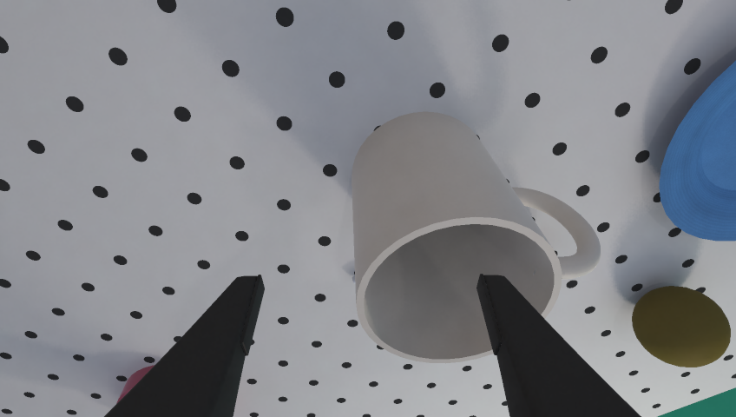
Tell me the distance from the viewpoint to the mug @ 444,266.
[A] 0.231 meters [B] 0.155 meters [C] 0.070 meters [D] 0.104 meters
A
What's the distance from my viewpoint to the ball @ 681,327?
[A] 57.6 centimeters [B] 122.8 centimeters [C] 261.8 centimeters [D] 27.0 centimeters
D
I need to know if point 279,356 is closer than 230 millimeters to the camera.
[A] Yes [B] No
B
